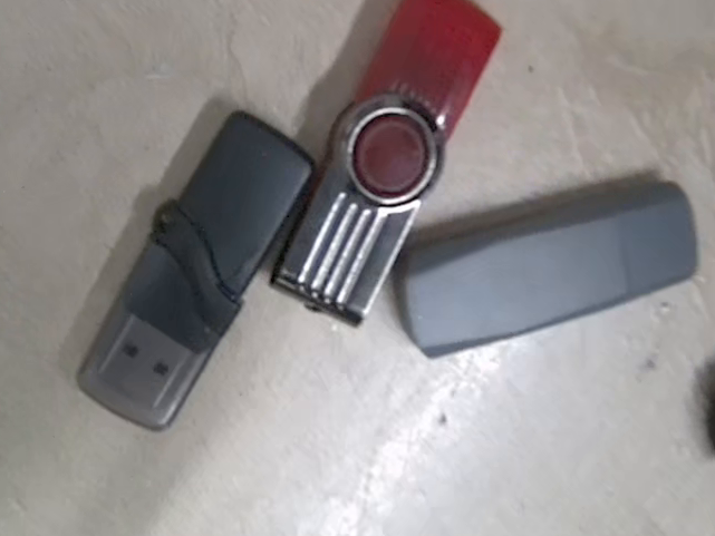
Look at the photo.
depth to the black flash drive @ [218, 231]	12.6 cm.
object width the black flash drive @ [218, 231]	1.8 cm.
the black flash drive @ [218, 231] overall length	5.3 cm.
